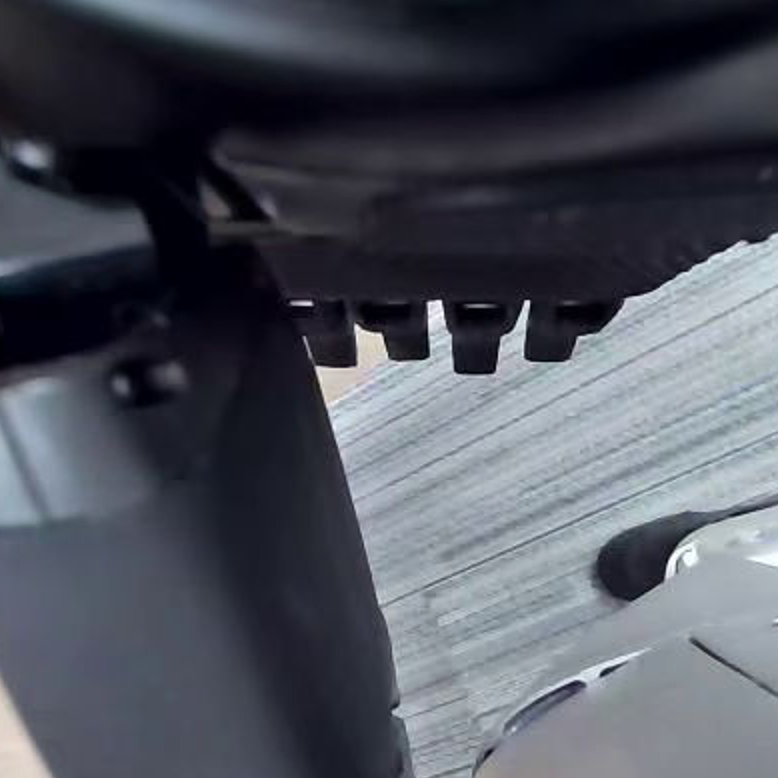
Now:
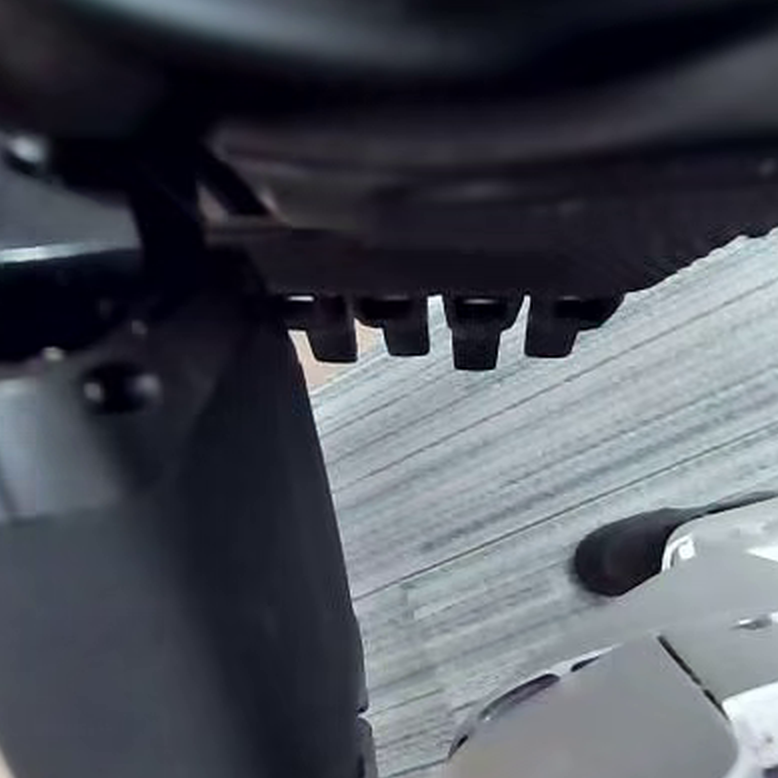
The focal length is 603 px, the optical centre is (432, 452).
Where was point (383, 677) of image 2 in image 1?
[408, 683]
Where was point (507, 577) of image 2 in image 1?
[528, 583]
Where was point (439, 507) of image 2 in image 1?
[459, 514]
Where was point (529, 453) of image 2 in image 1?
[547, 459]
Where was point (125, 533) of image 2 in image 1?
moved
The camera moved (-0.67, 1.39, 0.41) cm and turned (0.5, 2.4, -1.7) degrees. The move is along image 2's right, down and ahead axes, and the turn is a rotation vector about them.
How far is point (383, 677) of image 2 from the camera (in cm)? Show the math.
In image 1: (408, 683)
Lens distortion: small
Corrected for the turn = (408, 683) rotated by (-0.5, -2.4, 1.7) degrees = (376, 689)
Parallax in y = 689 − 677 = 12 px
Pixels from centre = 689 − 452 = 237 px
Depth = (focal length × move down − pixels from centre × move ahead) ÷ parallax = (603 × 1.39 − 237 × 0.41) ÷ 12 = (838.17 − 97.17) ÷ 12 = 741 ÷ 12 = 61.8 cm
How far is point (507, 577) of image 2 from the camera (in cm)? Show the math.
In image 1: (528, 583)
Lens distortion: small
Corrected for the turn = (528, 583) rotated by (-0.5, -2.4, 1.7) degrees = (498, 590)
Parallax in y = 590 − 577 = 13 px
Pixels from centre = 590 − 452 = 138 px
Depth = (focal length × move down − pixels from centre × move ahead) ÷ parallax = (603 × 1.39 − 138 × 0.41) ÷ 13 = (838.17 − 56.58) ÷ 13 = 781.59 ÷ 13 = 60.1 cm
